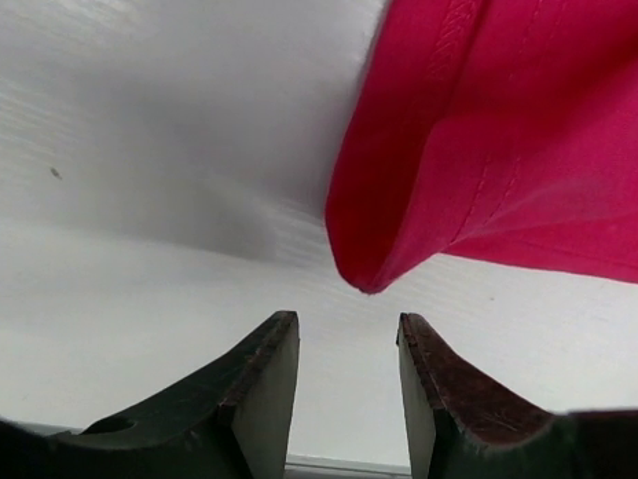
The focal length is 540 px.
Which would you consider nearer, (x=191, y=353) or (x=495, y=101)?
(x=495, y=101)

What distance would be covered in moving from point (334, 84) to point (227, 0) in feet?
0.098

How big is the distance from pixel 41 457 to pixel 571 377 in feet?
0.781

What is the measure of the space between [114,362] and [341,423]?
9.7 cm

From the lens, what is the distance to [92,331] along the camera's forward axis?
0.172 metres

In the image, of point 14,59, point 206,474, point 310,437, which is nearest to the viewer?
point 206,474

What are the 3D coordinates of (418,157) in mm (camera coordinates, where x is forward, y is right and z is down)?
(142, 27, -22)

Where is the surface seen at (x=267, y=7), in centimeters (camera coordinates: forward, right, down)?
(11.8, -1.1, -4.9)

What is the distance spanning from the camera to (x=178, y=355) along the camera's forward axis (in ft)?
0.607

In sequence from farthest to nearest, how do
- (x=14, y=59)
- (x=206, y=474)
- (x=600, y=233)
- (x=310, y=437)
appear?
1. (x=310, y=437)
2. (x=600, y=233)
3. (x=14, y=59)
4. (x=206, y=474)

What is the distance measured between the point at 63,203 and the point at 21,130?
0.068ft

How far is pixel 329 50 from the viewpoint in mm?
125

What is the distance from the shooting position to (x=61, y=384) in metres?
0.186

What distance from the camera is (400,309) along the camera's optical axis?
186 mm

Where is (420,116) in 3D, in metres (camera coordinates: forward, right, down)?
(0.137, 0.026, -0.031)

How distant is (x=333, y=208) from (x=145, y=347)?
8.1cm

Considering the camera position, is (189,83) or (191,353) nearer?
(189,83)

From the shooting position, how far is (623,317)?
0.208 metres

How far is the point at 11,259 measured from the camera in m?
0.151

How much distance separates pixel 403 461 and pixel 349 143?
18.1 cm

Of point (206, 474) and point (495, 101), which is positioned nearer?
point (206, 474)

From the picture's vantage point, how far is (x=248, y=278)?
0.167 m

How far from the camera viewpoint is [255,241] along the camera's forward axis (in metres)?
0.158
